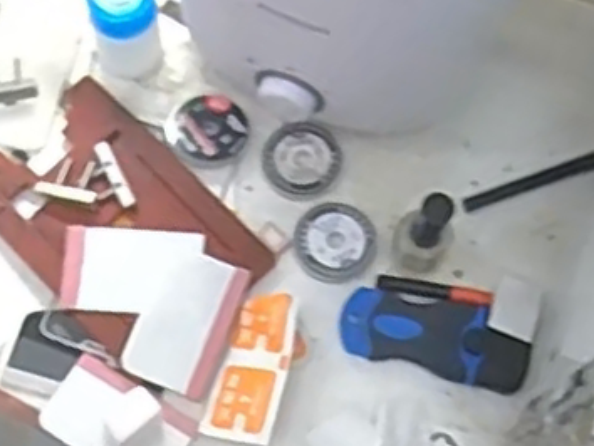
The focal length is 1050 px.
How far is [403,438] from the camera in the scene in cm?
58.1

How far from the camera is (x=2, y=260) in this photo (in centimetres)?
61.2

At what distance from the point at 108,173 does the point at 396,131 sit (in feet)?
0.57

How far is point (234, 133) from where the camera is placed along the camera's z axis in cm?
64.0

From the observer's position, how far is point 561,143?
660 mm

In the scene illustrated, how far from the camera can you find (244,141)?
638 millimetres

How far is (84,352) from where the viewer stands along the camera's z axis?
59.6cm

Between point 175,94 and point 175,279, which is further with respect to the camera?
point 175,94

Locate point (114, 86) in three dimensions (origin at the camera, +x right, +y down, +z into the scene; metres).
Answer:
(-0.114, -0.086, 0.657)

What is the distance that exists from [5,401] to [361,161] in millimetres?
252

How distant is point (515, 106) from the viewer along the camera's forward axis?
0.66 meters

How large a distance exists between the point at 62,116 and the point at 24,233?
3.09 inches

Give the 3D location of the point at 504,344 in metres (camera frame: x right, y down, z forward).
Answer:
(0.116, 0.069, 0.603)

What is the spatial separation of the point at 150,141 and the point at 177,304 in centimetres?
10.6

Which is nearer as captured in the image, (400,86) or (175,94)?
(400,86)

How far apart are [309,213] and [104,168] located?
0.12 m

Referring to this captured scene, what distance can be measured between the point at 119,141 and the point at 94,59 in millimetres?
66

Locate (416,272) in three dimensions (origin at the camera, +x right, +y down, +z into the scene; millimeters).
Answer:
(69, 29, 615)

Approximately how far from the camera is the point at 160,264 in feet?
1.96

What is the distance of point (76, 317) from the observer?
1.964 ft
